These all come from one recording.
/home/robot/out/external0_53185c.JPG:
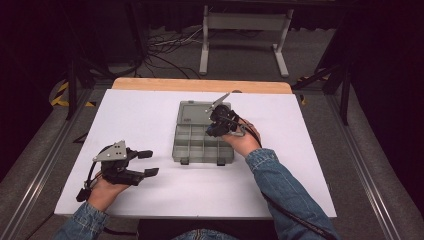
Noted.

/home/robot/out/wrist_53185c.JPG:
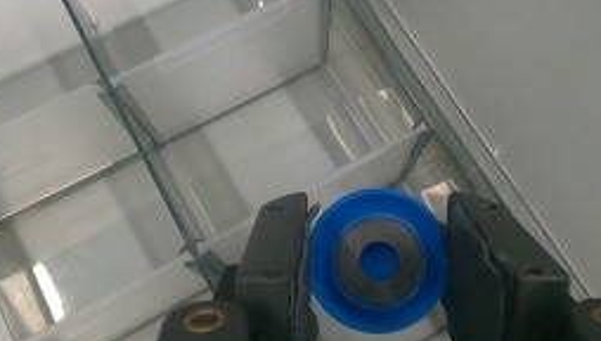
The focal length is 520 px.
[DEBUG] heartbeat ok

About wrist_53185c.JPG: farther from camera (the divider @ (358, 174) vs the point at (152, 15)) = The point at (152, 15).
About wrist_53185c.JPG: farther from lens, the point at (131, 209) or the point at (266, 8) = The point at (131, 209).
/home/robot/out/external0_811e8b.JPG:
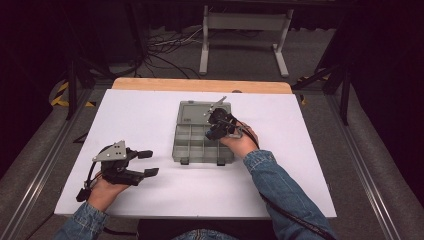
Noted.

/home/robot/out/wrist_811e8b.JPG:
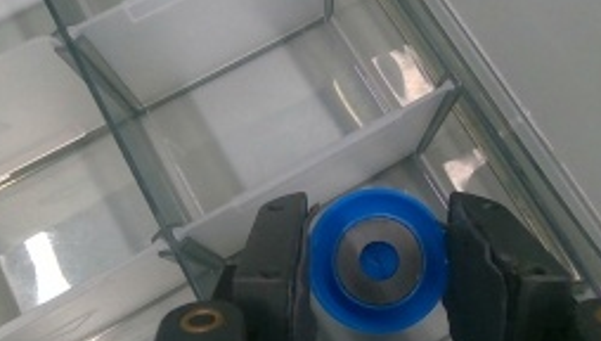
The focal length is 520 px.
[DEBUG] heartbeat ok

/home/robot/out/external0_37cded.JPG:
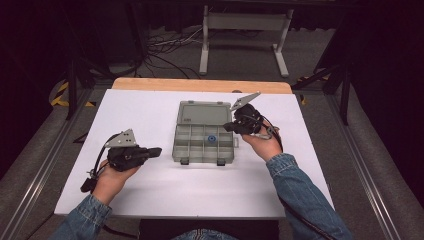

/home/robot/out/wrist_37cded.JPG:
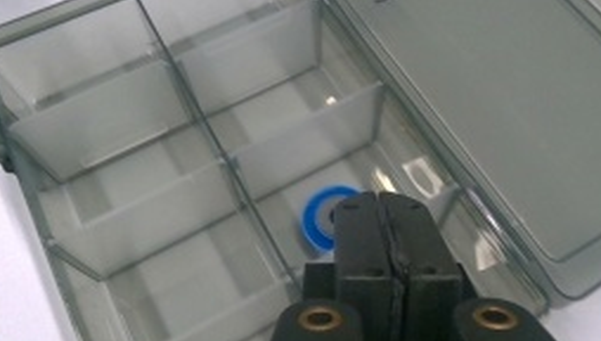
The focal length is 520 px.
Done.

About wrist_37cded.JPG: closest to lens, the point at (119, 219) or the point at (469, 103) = The point at (119, 219).
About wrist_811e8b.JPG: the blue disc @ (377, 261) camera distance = 3.5 in.
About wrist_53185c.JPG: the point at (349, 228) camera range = 3.4 in.
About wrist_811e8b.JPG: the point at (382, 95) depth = 5.8 in.
